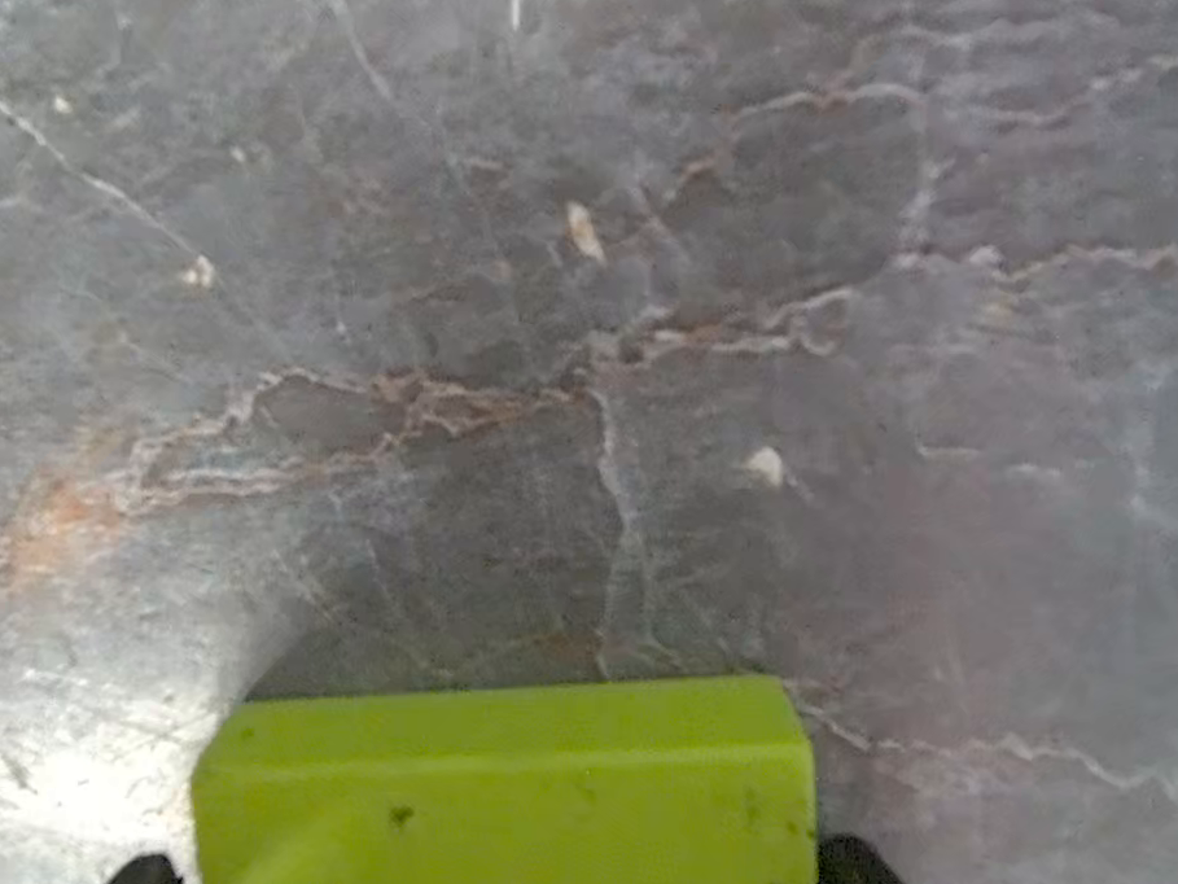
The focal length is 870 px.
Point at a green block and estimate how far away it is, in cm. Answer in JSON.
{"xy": [526, 863], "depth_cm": 8.4}
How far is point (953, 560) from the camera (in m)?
0.092
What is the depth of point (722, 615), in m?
0.094
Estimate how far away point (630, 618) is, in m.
0.095
